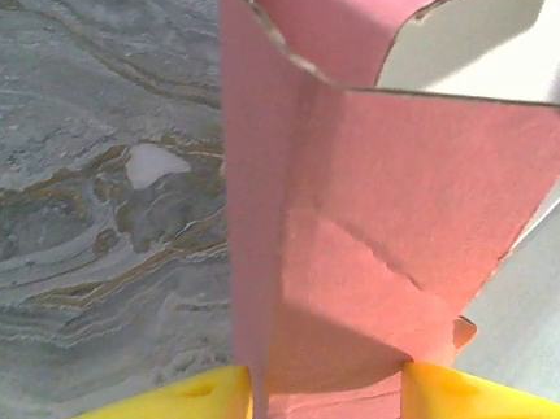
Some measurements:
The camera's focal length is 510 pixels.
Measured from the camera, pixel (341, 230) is 6.2 cm away.
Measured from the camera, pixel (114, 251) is 16.8 cm away.
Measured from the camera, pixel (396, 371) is 8.9 cm away.
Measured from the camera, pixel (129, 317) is 15.9 cm away.
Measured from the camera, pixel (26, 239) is 16.3 cm away.
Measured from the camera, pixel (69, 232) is 16.7 cm away.
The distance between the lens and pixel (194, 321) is 16.3 cm.
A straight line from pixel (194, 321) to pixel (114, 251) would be 3.4 cm long.
